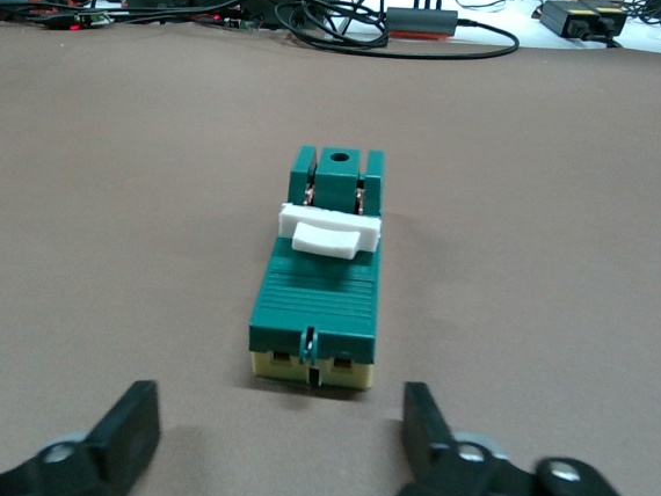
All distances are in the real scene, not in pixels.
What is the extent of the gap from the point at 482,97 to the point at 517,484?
37.4 cm

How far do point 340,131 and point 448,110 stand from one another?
104mm

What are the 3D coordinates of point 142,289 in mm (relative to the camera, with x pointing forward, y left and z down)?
(201, 86, 19)

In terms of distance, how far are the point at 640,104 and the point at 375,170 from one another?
34.1 cm

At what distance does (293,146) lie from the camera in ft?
1.054

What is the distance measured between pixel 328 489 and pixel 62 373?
107 mm

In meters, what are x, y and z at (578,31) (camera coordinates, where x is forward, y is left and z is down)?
(0.596, -0.327, -0.286)

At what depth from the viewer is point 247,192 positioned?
0.270 metres

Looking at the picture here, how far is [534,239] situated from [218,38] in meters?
0.483

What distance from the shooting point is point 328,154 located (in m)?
0.208

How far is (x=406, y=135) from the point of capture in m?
0.342

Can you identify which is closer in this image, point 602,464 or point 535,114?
point 602,464

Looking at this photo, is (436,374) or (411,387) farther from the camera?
(436,374)

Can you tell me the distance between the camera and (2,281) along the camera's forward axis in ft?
0.666

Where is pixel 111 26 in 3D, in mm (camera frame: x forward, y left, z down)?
(608, 302, -307)

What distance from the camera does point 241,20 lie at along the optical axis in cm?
60.7

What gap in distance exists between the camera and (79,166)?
0.957 ft

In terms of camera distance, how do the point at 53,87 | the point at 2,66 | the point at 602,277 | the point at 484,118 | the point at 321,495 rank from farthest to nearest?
the point at 2,66, the point at 53,87, the point at 484,118, the point at 602,277, the point at 321,495

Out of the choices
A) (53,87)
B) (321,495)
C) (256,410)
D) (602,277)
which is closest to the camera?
(321,495)

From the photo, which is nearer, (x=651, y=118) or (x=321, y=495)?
(x=321, y=495)

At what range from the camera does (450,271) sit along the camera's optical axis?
216 millimetres

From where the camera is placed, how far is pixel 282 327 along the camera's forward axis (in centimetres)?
14.8

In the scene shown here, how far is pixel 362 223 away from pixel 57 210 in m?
0.186
